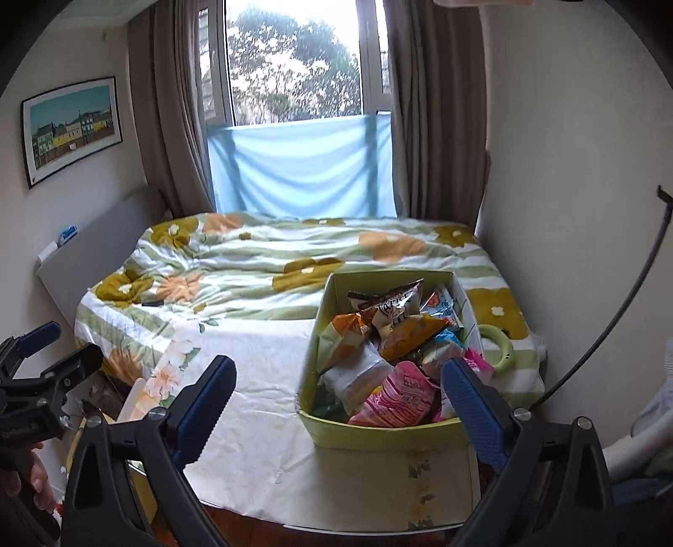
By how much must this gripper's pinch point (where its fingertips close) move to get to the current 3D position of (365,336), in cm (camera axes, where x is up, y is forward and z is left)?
(-3.9, 25.0, -4.1)

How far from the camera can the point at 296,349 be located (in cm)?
51.7

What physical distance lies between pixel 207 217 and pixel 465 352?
4.831ft

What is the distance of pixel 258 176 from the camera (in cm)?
156.6

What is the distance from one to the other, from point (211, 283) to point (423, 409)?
101.6 centimetres

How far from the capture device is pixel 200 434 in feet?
0.243

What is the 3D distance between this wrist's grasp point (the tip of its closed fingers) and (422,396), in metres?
0.219

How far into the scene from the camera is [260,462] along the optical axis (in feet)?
1.083

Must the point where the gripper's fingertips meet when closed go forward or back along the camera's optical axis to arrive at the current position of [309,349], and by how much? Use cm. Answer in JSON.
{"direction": "forward", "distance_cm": 23.6}

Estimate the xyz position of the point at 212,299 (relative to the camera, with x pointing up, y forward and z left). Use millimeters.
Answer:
(-53, 947, 499)

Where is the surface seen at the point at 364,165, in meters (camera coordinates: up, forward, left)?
(0.762, 1.496, -0.172)

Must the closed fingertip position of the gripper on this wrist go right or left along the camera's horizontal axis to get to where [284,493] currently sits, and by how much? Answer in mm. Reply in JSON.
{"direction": "left", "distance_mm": 80}

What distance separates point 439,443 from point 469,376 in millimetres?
280

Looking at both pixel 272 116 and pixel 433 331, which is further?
pixel 272 116

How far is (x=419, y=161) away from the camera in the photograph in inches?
50.54

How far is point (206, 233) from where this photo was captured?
1.291 m

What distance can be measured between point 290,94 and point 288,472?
5.758ft

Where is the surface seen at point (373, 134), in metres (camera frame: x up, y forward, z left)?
(0.927, 1.370, -0.223)

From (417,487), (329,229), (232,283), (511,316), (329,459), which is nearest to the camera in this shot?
(417,487)

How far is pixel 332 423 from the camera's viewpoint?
10.70 inches

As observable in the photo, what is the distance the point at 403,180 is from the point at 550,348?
1.172 m

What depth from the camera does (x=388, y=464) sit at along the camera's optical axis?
0.318 m

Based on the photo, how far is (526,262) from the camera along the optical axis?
93.8cm

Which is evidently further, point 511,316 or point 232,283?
point 232,283

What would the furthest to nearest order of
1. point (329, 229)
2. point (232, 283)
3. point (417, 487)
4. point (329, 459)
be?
point (329, 229) > point (232, 283) > point (329, 459) > point (417, 487)

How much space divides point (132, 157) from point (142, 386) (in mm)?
1704

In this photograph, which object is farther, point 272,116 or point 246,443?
point 272,116
